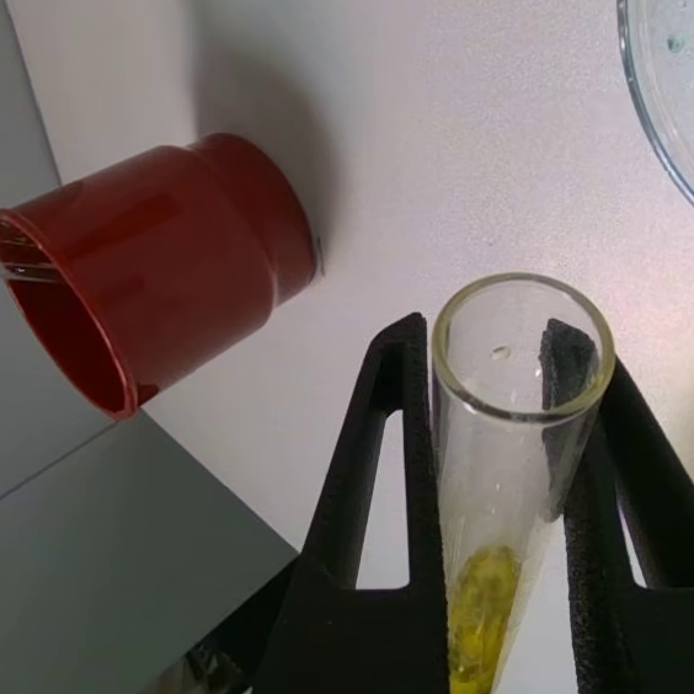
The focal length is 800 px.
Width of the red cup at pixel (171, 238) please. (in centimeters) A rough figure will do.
7 centimeters
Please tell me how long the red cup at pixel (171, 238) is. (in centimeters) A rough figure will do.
About 12 centimeters.
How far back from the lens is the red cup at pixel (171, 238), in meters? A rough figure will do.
Somewhere near 0.27 meters.
